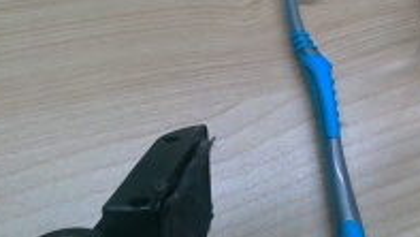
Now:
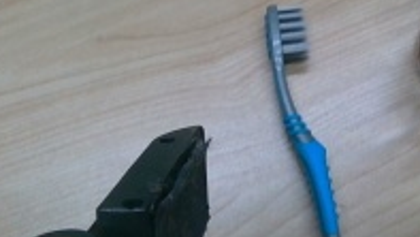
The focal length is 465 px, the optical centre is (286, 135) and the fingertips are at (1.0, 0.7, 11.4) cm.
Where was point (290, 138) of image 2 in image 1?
[297, 52]
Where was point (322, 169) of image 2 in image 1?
[328, 82]
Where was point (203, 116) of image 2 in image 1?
[212, 30]
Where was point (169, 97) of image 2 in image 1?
[179, 11]
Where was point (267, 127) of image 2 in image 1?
[276, 45]
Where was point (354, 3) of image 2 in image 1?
out of view
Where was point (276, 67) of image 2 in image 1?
out of view
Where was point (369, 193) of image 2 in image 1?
[371, 114]
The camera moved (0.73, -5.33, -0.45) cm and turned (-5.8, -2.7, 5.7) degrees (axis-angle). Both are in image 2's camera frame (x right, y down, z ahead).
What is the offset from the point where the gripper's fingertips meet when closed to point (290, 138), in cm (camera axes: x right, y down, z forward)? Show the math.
Match in image 1: (297, 52)
Lens distortion: small
Without the rotation = (297, 52) rotated by (5.8, 2.7, -5.7) degrees = (309, 0)
Shift in y = 0 - 138 = -138 px
Pixels from centre = 0 - 135 = -135 px
Depth = (focal length · move down - pixels from centre · move ahead) / shift = (465 · (-5.33) - (-135) · (-0.45)) / (-138) = (-2478.45 - 60.75) / (-138) = -2539.2 / (-138) = 18.4 cm
Right of the camera = (x - centre x) · depth / focal length = (290 - 286) · 18.4 / 465 = 0.2 cm
Down from the camera = (y - centre y) · depth / focal length = (138 - 135) · 18.4 / 465 = 0.1 cm
From the fingertips = (right, down, depth) - fingertips = (0.2, 0.1, 18.4) - (1.0, 0.7, 11.4) = (-0.8, -0.6, 7.0) cm
Between the fingers? no
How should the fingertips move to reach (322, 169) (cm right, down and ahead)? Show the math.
Match in image 1: (328, 82)
Lens distortion: small
Without the rotation = (328, 82) rotated by (5.8, 2.7, -5.7) degrees = (343, 28)
Shift in y = 28 - 169 = -141 px
Pixels from centre = 28 - 135 = -107 px
Depth = (focal length · move down - pixels from centre · move ahead) / shift = (465 · (-5.33) - (-107) · (-0.45)) / (-141) = (-2478.45 - 48.15) / (-141) = -2526.6 / (-141) = 17.9 cm
Right of the camera = (x - centre x) · depth / focal length = (322 - 286) · 17.9 / 465 = 1.4 cm
Down from the camera = (y - centre y) · depth / focal length = (169 - 135) · 17.9 / 465 = 1.3 cm
From the fingertips = (right, down, depth) - fingertips = (1.4, 1.3, 17.9) - (1.0, 0.7, 11.4) = (0.4, 0.6, 6.5) cm
Between the fingers? no
